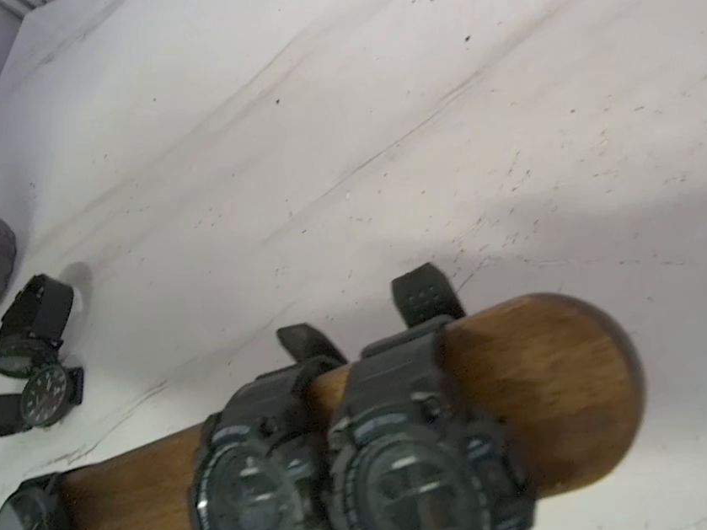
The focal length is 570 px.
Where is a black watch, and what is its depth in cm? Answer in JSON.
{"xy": [429, 506], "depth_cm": 13.8}
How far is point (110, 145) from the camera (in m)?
0.48
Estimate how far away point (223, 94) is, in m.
0.42
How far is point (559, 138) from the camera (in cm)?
26.7
